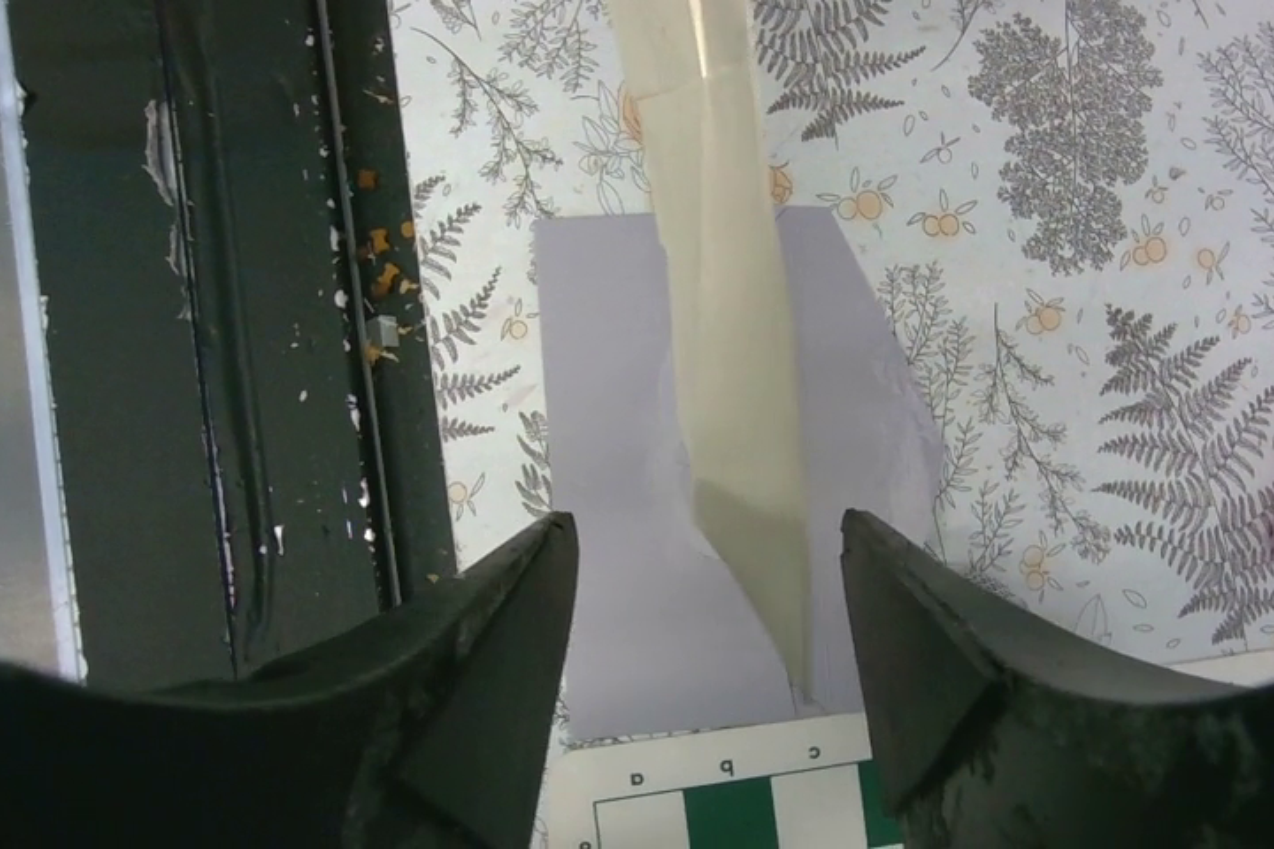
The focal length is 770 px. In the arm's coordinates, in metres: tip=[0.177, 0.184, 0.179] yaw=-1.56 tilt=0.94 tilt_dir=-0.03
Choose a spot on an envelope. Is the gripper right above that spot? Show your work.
Envelope: at (675, 664)
Going straight down, the gripper lands at: (687, 504)
Error right in the image ≈ -0.006 m
Error up in the image ≈ -0.066 m
Image right, in the arm's axes = (cos(yaw), sin(yaw)) = (cos(-1.56), sin(-1.56)) = (0.011, -1.000)
Image up, in the arm's axes = (-sin(yaw), cos(yaw)) = (1.000, 0.011)
Move = error right * image right + error up * image up = -0.006 * (0.011, -1.000) + (-0.066) * (1.000, 0.011) = (-0.066, 0.005) m
New position = tip + move = (0.177, 0.184) + (-0.066, 0.005) = (0.111, 0.189) m
Distance to move = sqrt((-0.066)^2 + 0.005^2) = 0.066 m
Lined up (within 0.02 m)? 0.066 >= 0.02, so no
